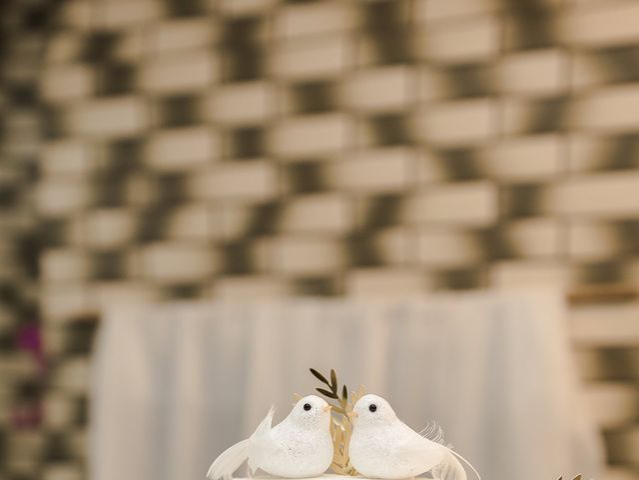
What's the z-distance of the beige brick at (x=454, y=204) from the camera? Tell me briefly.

The camera is 2.79 m from the beige brick at (x=454, y=204).

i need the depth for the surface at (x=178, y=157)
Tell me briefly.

Roughly 3.09 m.

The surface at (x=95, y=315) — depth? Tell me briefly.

About 3.04 m.

